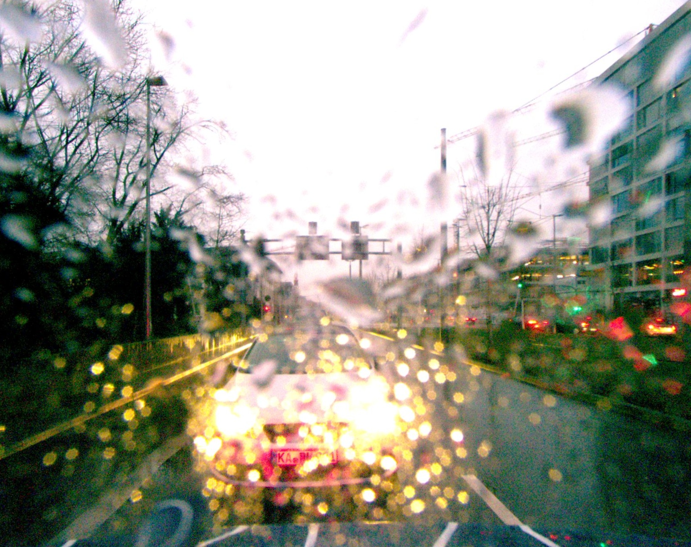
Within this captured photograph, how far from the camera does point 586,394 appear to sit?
728 centimetres

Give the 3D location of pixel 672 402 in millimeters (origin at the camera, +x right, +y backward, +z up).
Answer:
(5318, -6876, -2125)

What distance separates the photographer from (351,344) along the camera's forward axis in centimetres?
510

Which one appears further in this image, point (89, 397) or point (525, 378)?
point (525, 378)

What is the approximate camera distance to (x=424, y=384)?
30.6ft

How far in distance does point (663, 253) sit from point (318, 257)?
43.6 m

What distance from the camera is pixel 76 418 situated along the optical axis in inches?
239

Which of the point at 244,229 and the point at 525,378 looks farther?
the point at 244,229

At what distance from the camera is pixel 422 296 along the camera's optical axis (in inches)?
956

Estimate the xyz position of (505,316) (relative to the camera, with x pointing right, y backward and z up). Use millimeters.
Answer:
(28061, -74191, -7846)

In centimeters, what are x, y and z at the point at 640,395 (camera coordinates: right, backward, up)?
(504, -721, -213)

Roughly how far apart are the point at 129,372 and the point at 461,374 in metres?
8.38

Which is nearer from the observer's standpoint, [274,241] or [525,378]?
[525,378]

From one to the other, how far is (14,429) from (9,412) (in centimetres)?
27

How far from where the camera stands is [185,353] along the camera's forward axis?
13388 mm

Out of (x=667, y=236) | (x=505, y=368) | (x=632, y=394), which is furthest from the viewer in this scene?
(x=667, y=236)

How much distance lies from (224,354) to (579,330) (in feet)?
90.0

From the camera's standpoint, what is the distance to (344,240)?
2913cm

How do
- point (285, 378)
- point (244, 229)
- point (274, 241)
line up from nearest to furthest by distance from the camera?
point (285, 378) → point (274, 241) → point (244, 229)

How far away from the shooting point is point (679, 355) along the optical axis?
46.2 ft

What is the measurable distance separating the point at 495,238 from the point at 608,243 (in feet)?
180

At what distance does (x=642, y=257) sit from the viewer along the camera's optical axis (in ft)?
175

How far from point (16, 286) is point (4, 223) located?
2.69 m
